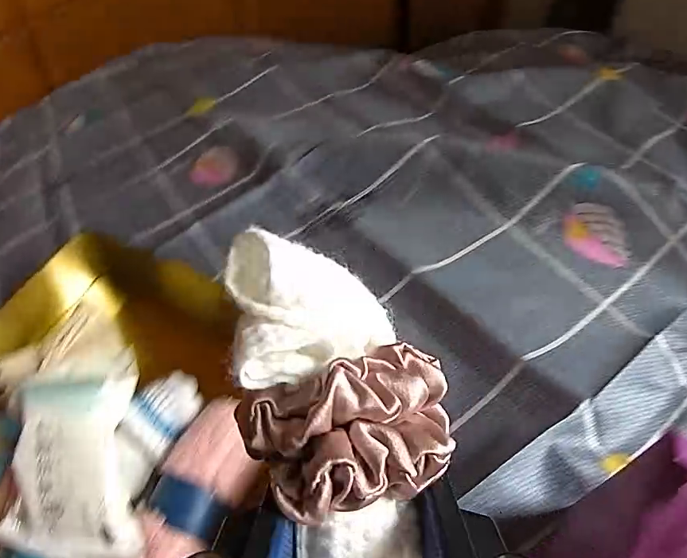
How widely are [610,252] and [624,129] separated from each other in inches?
7.40

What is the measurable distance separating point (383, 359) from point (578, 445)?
0.206 metres

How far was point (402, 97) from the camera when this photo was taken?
0.554 metres

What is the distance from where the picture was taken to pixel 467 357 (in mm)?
305

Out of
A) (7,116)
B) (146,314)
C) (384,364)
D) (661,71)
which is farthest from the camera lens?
(7,116)

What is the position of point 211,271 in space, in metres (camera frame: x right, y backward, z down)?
(-0.107, -0.388, -0.008)

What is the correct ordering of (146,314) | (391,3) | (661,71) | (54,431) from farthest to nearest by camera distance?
(391,3) > (661,71) > (146,314) > (54,431)

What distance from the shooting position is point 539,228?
1.269ft

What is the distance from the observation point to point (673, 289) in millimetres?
339

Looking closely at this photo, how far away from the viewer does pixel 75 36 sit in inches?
28.02

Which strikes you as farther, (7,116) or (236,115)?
(7,116)

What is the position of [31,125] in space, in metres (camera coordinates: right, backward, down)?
(-0.516, -0.669, -0.274)

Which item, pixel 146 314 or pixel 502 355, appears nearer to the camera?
pixel 502 355

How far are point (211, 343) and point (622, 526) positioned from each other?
281 millimetres

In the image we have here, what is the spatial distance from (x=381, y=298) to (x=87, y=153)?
0.462m

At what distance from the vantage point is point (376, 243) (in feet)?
1.269

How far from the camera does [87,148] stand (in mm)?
578

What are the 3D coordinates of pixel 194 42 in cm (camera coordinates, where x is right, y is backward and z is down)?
(-27.4, -80.8, -44.7)

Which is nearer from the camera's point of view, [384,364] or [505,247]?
[384,364]

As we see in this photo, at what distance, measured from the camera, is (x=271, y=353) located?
10.3 centimetres

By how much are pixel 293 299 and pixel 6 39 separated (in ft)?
2.926

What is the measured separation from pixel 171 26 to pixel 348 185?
65.4 centimetres

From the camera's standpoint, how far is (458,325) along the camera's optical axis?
0.322m
